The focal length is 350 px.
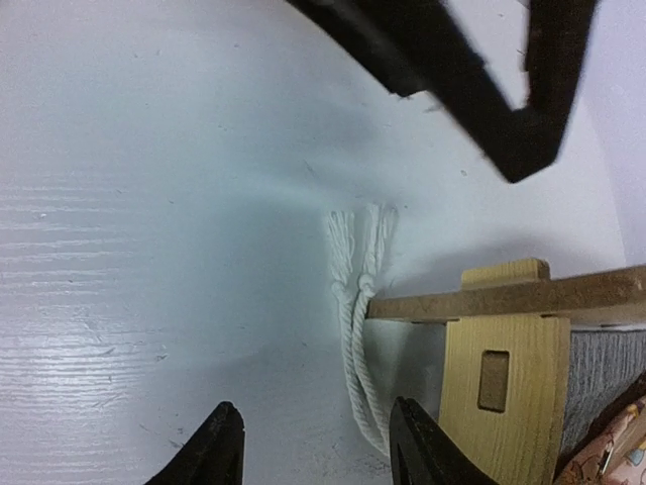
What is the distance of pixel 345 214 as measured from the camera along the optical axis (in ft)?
0.585

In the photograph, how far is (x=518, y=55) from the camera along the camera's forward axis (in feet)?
1.088

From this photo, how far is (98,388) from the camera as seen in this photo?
11.5 centimetres

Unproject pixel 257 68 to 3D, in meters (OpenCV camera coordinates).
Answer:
(-0.032, -0.097, 0.175)

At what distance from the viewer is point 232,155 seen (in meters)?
0.159

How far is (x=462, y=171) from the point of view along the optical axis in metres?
0.226

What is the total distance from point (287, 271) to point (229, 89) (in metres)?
0.098

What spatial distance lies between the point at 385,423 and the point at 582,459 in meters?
0.112

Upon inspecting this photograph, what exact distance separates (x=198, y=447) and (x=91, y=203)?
0.113 m

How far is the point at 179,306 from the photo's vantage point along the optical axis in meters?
0.137

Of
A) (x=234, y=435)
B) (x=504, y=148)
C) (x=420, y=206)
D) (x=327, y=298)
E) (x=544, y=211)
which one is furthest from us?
(x=544, y=211)

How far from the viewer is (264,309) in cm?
15.2

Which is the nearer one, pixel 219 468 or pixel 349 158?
pixel 219 468

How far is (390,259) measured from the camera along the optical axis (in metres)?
0.184

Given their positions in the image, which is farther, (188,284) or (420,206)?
(420,206)

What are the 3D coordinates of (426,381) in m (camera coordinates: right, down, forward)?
(0.062, 0.078, 0.179)

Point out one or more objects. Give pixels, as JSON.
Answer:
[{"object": "tasselled cords", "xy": [361, 258]}]

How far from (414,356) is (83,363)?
16.3cm
